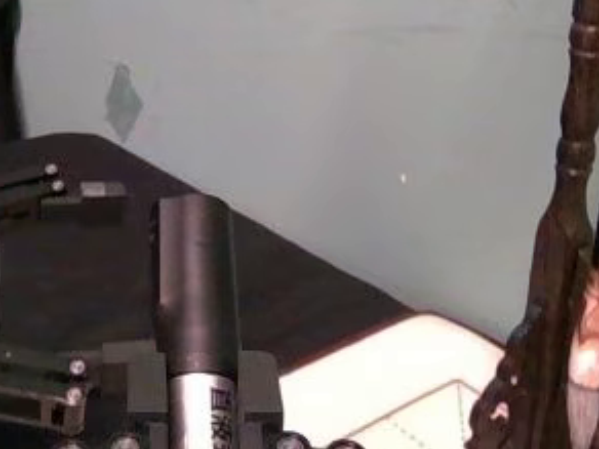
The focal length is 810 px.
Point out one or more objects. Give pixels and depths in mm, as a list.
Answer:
- marker (197, 306): 168 mm

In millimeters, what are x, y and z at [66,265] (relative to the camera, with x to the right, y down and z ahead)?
(-150, 27, 513)

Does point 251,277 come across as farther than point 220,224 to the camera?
Yes

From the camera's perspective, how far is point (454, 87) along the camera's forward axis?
1.496 feet

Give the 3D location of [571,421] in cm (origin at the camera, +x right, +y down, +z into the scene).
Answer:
(9.3, 6.8, 31.0)

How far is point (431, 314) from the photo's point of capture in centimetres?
49.4

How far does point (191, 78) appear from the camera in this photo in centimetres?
62.5

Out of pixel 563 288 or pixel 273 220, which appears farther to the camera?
pixel 273 220

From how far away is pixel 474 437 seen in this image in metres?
0.32

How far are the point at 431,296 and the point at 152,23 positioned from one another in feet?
1.04

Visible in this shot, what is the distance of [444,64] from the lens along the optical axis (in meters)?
0.46

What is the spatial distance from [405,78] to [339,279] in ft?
0.43

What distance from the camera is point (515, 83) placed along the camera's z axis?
43.1cm

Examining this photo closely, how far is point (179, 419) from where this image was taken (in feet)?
0.52

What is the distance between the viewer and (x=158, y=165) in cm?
70.1

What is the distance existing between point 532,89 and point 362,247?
16.5 centimetres

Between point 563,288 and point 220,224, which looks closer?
point 220,224
